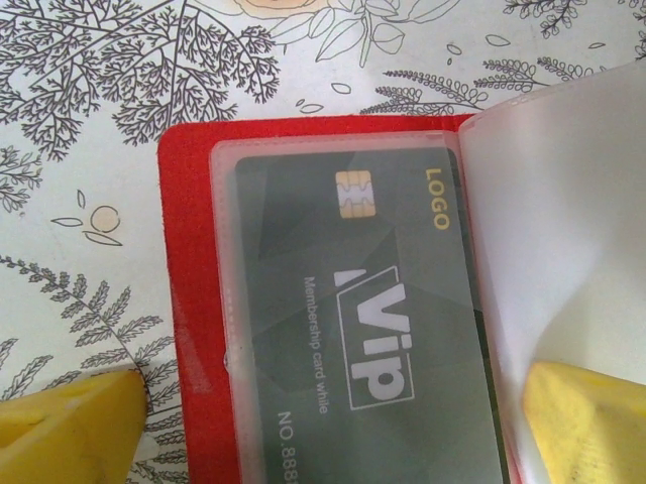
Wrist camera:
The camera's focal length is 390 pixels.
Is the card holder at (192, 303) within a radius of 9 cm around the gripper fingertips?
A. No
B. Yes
B. Yes
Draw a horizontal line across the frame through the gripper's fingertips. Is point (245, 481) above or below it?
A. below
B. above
A. below
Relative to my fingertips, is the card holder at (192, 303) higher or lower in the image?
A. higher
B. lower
A. higher
